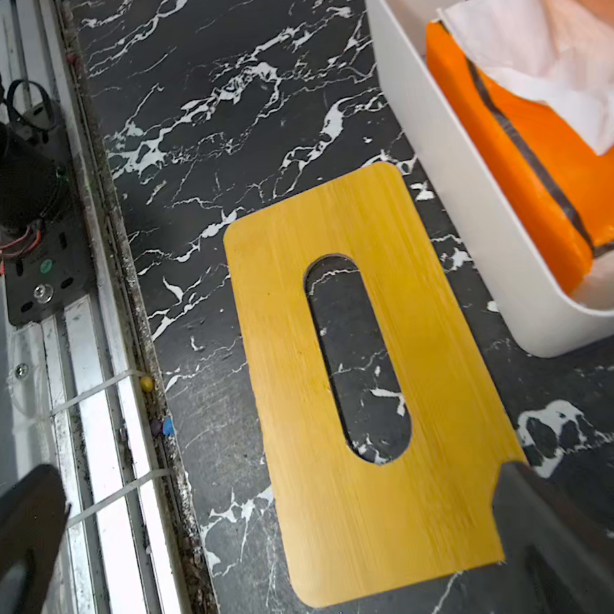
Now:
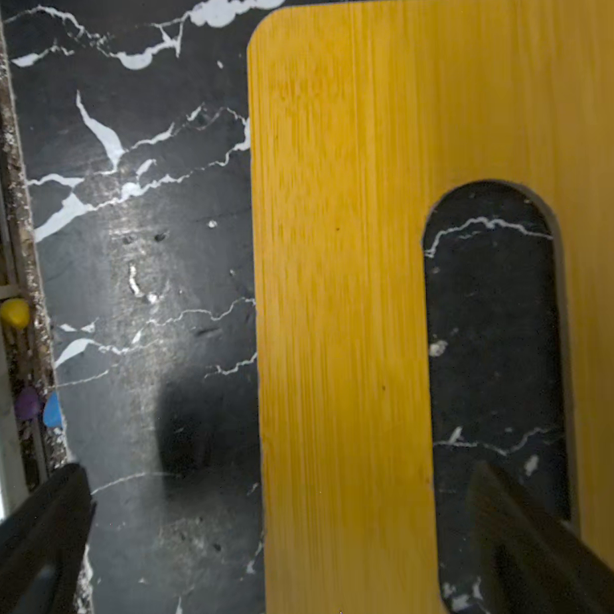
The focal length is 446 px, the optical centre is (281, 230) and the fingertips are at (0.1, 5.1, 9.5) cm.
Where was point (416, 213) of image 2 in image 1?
[299, 278]
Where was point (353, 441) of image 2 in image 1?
[292, 380]
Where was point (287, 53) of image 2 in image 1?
[238, 236]
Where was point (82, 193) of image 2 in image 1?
[169, 315]
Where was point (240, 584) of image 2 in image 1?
[258, 471]
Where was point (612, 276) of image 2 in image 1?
[384, 276]
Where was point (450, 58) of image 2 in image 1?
[299, 216]
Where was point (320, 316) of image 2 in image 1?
[269, 332]
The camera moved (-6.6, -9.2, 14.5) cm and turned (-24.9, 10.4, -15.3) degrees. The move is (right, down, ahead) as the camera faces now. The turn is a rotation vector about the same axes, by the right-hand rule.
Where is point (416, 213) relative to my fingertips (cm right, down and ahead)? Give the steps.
Same point in image 1: (299, 278)
Lens distortion: small
With the camera's turn undone = (299, 278) rotated by (24.9, -10.4, 15.3) degrees = (229, 72)
Disparity in x = 229 - 416 = -187 px
Pixels from centre = 229 - 281 = -52 px
Depth = (focal length * move right - pixels from centre * move ahead) / disparity = (446 * (-6.6) - (-52) * 14.5) / (-187) = (-2943.6 - (-754)) / (-187) = -2189.6 / (-187) = 11.7 cm
Right of the camera = (x - centre x) * depth / focal length = (416 - 281) * 11.7 / 446 = 3.5 cm
Down from the camera = (y - centre y) * depth / focal length = (213 - 230) * 11.7 / 446 = -0.4 cm
From the fingertips = (right, down, depth) - fingertips = (3.5, -0.4, 11.7) - (0.1, 5.1, 9.5) = (3.4, -5.5, 2.2) cm
Between the fingers? no
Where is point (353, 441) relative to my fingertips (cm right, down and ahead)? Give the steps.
Same point in image 1: (292, 380)
Lens distortion: small
With the camera's turn undone = (292, 380) rotated by (24.9, -10.4, 15.3) degrees = (198, 170)
Disparity in y = 170 - 441 = -271 px
Pixels from centre = 170 - 230 = -60 px
Depth = (focal length * move down - pixels from centre * move ahead) / disparity = (446 * (-9.2) - (-60) * 14.5) / (-271) = (-4103.2 - (-870)) / (-271) = -3233.2 / (-271) = 11.9 cm
Right of the camera ~ 1.9 cm
Down from the camera ~ 5.2 cm
From the fingertips = (right, down, depth) - fingertips = (1.9, 5.2, 11.9) - (0.1, 5.1, 9.5) = (1.8, 0.1, 2.4) cm
Between the fingers? no
